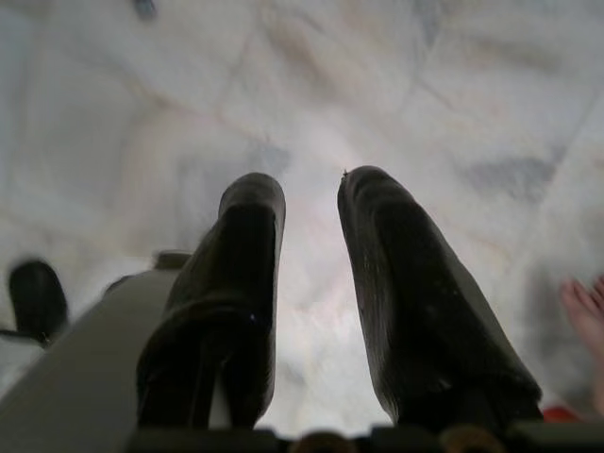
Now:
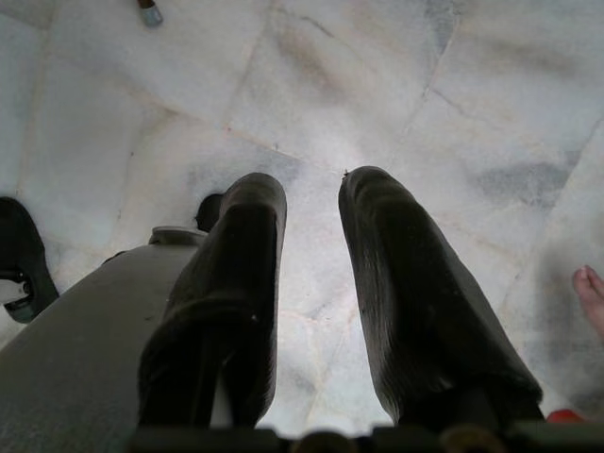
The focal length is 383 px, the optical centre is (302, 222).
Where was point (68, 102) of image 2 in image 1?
[62, 92]
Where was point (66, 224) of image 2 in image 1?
[57, 213]
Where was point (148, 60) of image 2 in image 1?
[142, 53]
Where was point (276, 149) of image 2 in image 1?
[268, 141]
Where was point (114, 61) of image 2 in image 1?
[108, 53]
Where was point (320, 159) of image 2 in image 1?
[311, 151]
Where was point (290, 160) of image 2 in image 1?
[281, 153]
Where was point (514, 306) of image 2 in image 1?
[505, 300]
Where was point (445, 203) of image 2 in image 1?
[435, 196]
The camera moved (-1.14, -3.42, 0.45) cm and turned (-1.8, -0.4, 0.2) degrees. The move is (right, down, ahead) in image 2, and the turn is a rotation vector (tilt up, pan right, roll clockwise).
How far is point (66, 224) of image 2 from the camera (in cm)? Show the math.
Match in image 1: (57, 213)
Lens distortion: small
Without the rotation = (57, 213) rotated by (1.8, 0.4, -0.2) degrees = (60, 202)
Shift in y = 202 - 224 = -22 px
Pixels from centre = 202 - 222 = -20 px
Depth = (focal length * move down - pixels from centre * move ahead) / shift = (383 * (-3.42) - (-20) * 0.45) / (-22) = (-1309.86 - (-9)) / (-22) = -1300.86 / (-22) = 59.1 cm
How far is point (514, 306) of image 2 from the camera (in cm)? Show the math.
Match in image 1: (505, 300)
Lens distortion: small
Without the rotation = (505, 300) rotated by (1.8, 0.4, -0.2) degrees = (507, 287)
Shift in y = 287 - 306 = -19 px
Pixels from centre = 287 - 222 = 65 px
Depth = (focal length * move down - pixels from centre * move ahead) / shift = (383 * (-3.42) - 65 * 0.45) / (-19) = (-1309.86 - 29.25) / (-19) = -1339.11 / (-19) = 70.5 cm
